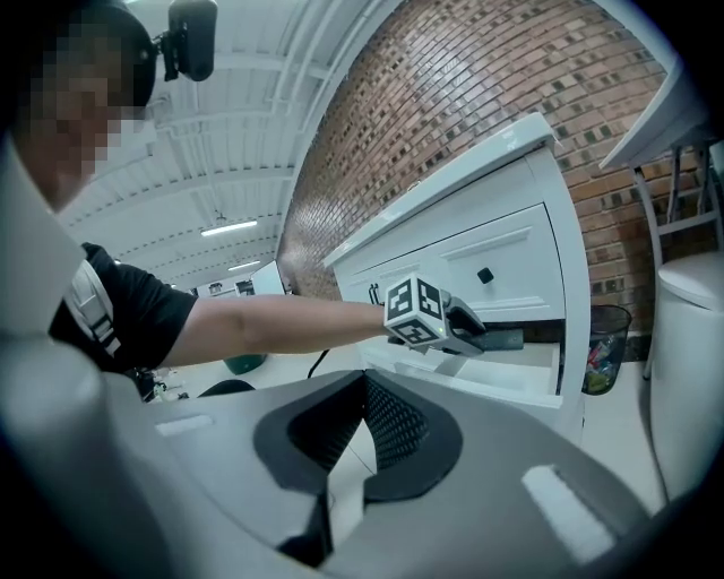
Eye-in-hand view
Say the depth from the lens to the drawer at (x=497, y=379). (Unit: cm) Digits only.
32.0
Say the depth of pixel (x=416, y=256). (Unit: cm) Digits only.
47.7
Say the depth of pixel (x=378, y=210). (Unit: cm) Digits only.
123.6
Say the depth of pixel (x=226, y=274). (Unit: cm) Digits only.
453.4
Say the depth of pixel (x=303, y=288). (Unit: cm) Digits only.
382.3
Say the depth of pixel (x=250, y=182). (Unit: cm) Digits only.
244.2
